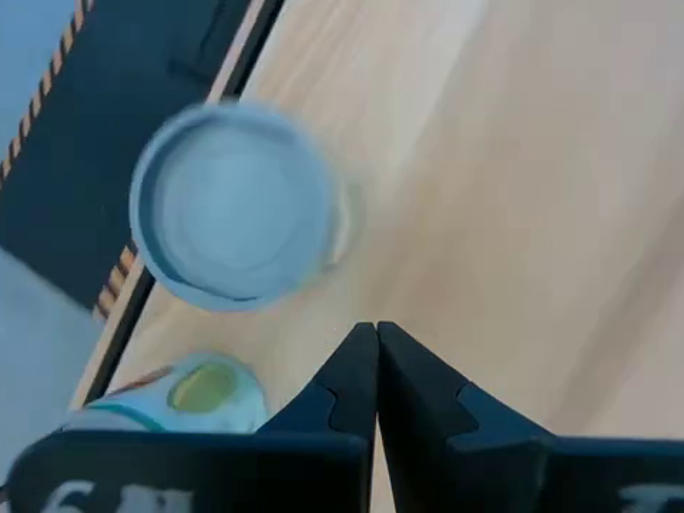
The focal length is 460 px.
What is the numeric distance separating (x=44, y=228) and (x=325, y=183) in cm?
136.0

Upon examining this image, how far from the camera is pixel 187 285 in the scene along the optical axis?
14.8cm

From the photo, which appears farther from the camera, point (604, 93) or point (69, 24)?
point (69, 24)

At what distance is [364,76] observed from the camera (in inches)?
8.58

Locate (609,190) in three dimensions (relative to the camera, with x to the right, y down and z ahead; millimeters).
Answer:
(117, -29, 204)

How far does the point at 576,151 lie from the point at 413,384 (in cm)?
17.3

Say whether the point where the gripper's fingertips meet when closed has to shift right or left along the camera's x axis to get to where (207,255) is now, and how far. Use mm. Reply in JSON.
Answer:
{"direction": "left", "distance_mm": 51}

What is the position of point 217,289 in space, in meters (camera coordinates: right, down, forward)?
(-0.041, 0.011, 0.150)

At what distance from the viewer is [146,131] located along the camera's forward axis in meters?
1.177

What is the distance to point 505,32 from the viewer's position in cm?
20.8

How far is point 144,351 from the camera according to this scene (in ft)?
0.790

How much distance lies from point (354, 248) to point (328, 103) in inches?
2.78

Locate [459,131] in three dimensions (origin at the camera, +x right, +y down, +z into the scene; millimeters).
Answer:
(53, -57, 213)

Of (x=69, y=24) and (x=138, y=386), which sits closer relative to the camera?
(x=138, y=386)

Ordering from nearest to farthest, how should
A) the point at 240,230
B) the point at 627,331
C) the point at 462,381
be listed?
the point at 462,381
the point at 240,230
the point at 627,331

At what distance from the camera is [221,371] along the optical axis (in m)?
0.218

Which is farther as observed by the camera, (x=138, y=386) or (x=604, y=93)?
(x=604, y=93)

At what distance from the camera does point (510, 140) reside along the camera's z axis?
8.24 inches

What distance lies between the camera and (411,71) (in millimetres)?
215

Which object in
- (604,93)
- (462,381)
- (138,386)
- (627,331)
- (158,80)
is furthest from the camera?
(158,80)

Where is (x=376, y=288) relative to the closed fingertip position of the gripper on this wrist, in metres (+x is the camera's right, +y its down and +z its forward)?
(0.009, -0.005, 0.112)

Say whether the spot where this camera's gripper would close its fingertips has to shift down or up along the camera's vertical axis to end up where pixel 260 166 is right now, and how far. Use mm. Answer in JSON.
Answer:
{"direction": "up", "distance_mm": 49}

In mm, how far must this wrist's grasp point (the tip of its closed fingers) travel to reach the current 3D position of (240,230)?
63

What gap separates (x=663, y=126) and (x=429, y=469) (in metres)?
0.202

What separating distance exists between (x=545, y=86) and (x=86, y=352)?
4.501 ft

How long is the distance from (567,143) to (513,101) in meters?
0.030

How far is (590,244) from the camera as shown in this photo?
0.676 feet
